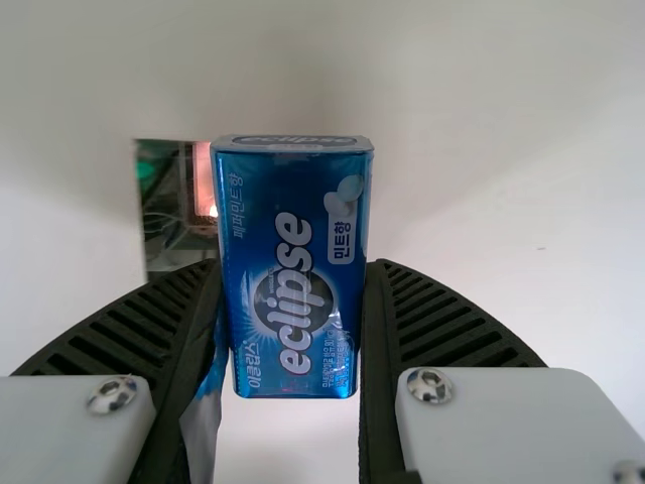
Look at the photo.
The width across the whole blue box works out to 3.8 cm.
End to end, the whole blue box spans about 7.6 cm.
